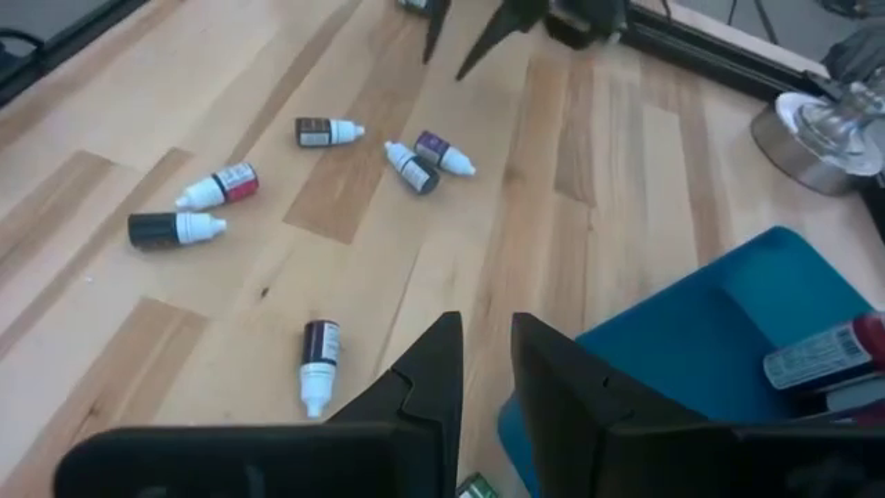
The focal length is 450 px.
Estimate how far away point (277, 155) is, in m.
0.313
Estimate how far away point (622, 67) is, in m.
0.509
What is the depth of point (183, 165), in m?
0.289
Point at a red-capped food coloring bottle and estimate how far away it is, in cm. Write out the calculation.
Location: (837, 358)
Opposite edges: (820, 334), (842, 386)
Span in the image = √((842 - 820)² + (386 - 334)²) = 56 px
Physical span ≈ 3.3 cm
Depth = focal length × physical span / span in the image = 450 × 3.3 / 56 = 26.5 cm
